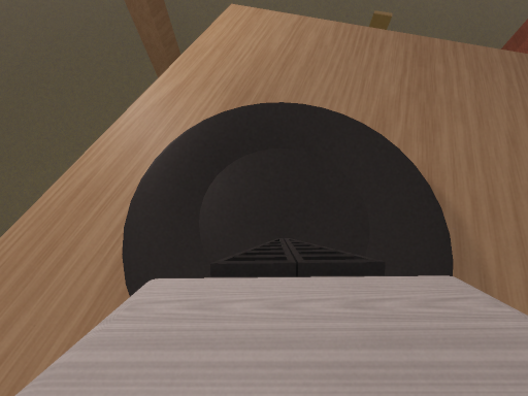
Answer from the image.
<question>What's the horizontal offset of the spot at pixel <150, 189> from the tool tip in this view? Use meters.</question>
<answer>0.115 meters left</answer>
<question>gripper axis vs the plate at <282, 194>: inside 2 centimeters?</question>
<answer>No</answer>
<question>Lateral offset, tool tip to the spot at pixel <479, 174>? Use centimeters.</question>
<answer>20.2 centimeters right</answer>
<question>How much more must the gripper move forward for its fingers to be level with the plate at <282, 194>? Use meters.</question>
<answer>Around 0.052 meters</answer>
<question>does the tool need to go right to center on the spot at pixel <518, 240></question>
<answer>Yes</answer>
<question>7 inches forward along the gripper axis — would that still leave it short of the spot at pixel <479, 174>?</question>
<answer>No</answer>
